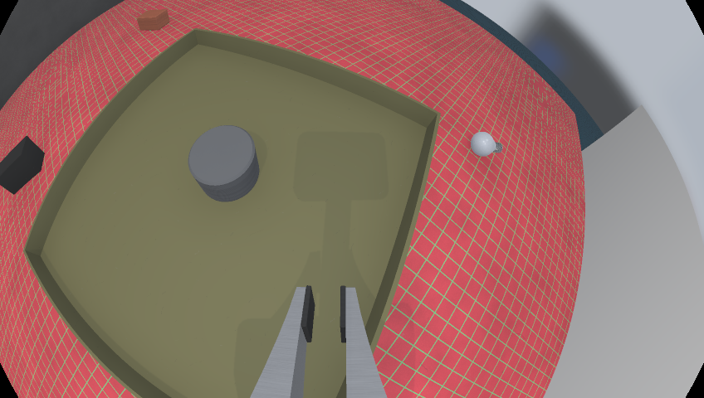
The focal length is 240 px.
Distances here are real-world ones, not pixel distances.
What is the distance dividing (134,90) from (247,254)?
21.7 cm

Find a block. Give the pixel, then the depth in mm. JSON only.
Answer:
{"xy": [153, 19], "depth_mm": 200}

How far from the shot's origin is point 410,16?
1.183 ft

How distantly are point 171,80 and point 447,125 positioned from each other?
30.5cm

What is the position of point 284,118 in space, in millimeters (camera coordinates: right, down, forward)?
(-58, -69, 194)

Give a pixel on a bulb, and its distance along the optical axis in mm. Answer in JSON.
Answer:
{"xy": [485, 144], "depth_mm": 215}

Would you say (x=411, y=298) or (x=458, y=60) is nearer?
(x=411, y=298)

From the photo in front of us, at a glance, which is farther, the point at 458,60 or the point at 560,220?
the point at 458,60

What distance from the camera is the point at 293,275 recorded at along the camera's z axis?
147 millimetres

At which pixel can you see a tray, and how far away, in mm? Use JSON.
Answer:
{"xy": [244, 254], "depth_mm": 145}

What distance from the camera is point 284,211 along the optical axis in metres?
0.163

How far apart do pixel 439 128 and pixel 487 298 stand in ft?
0.576

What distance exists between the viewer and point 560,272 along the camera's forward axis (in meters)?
0.206

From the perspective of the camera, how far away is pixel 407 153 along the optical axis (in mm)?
208

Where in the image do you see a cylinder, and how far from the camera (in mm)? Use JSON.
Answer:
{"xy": [224, 162], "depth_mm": 135}

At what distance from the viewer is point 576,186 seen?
0.288 metres

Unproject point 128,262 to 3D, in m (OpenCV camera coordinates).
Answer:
(-0.162, 0.046, 0.118)

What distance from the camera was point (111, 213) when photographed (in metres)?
0.125

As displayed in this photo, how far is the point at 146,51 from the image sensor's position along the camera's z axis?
199 mm

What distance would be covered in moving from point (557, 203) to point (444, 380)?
0.275 meters

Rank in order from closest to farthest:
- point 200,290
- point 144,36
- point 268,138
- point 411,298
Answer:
point 200,290 → point 411,298 → point 268,138 → point 144,36
